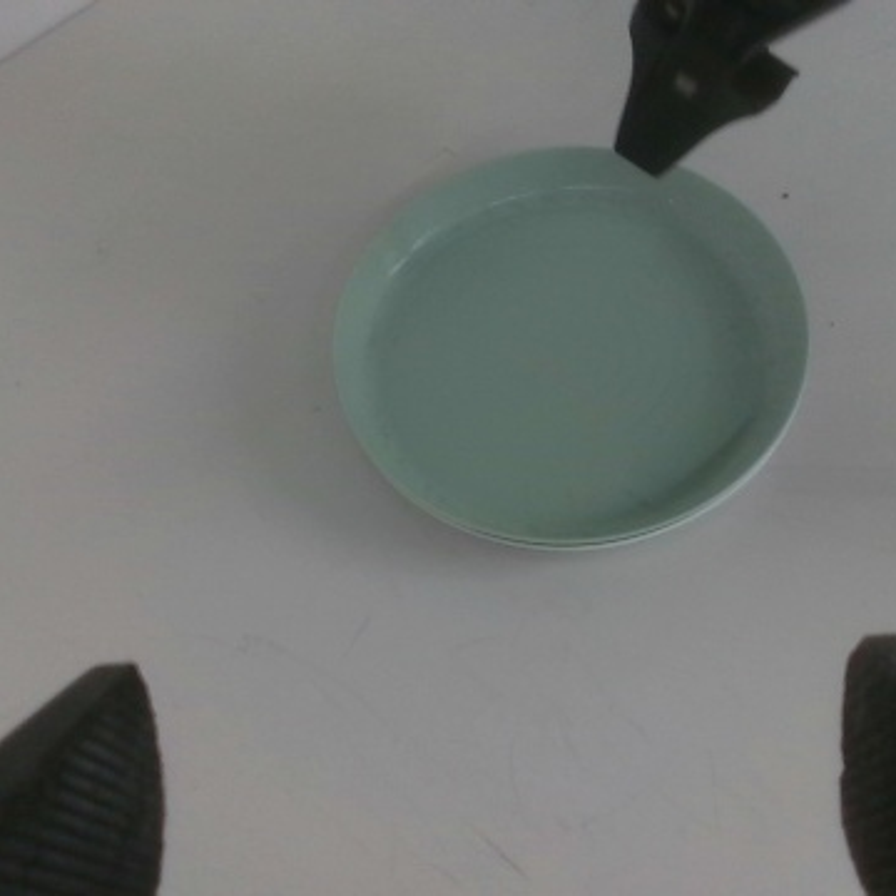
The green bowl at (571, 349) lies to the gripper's right.
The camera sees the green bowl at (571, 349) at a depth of 0.473 metres.
